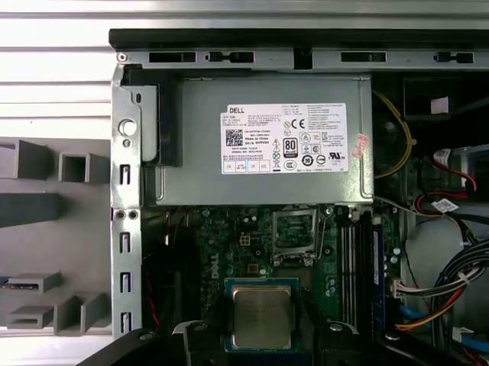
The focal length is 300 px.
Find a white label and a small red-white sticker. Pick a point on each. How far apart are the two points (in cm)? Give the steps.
White label: at (270, 139), depth ~ 18.5 cm
Small red-white sticker: at (362, 140), depth ~ 18.6 cm
Difference in the image plane ~ 5.7 cm
Depth difference = 18.6 - 18.5 = 0.1 cm
Total distance = sqrt(difference in the image plane**2 + depth difference**2) = sqrt(5.7**2 + 0.1**2) = 5.7 cm
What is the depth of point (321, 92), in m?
0.19
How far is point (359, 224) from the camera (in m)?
0.32
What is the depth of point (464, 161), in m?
0.27
